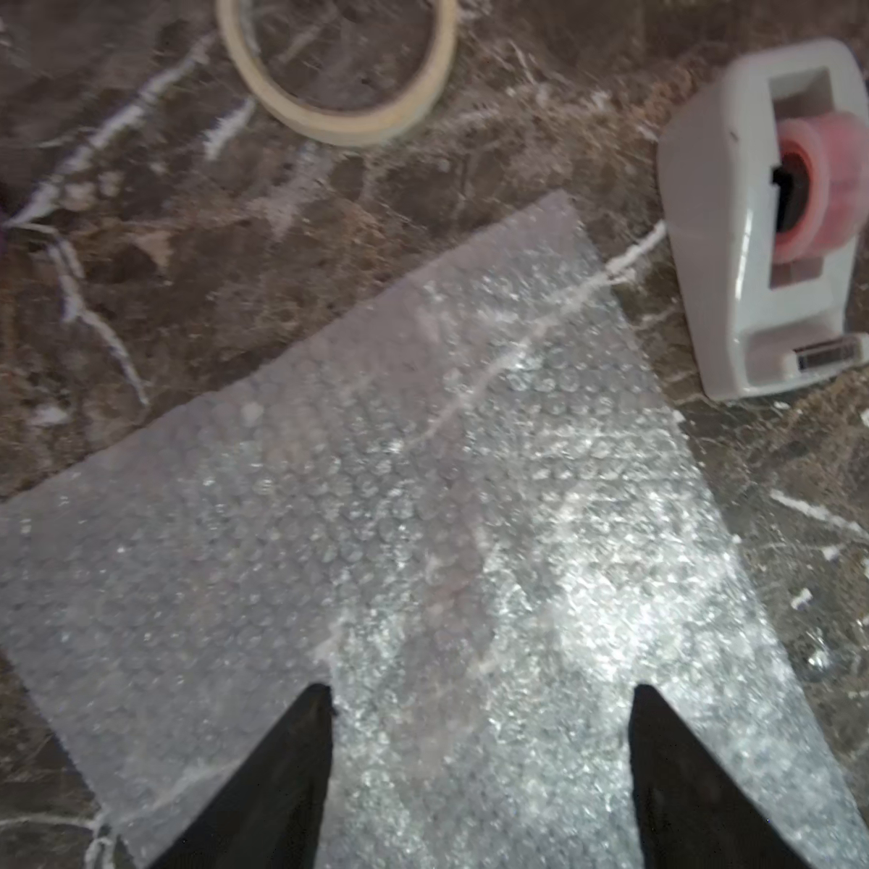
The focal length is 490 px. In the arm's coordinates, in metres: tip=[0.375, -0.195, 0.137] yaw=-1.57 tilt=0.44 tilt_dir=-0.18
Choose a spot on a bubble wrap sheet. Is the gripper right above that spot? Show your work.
Bubble wrap sheet: pixel (424, 523)
Where the gripper would land: (456, 543)
Offset right in the picture ≈ -0.015 m
Offset up in the picture ≈ 0.008 m
Picture right, in the arm's axes = (cos(yaw), sin(yaw)) = (cos(-1.57), sin(-1.57)) = (0.001, -1.000)
Picture up, in the arm's axes = (-sin(yaw), cos(yaw)) = (1.000, 0.001)
Move = offset right · picture right + offset up · picture up = -0.015 · (0.001, -1.000) + 0.008 · (1.000, 0.001) = (0.008, 0.015) m
Goal = tip + move = (0.375, -0.195) + (0.008, 0.015) = (0.383, -0.180) m
Distance to move = √(0.008² + 0.015²) = 0.017 m
Lined up (within 0.02 m)? 0.017 < 0.02, so yes
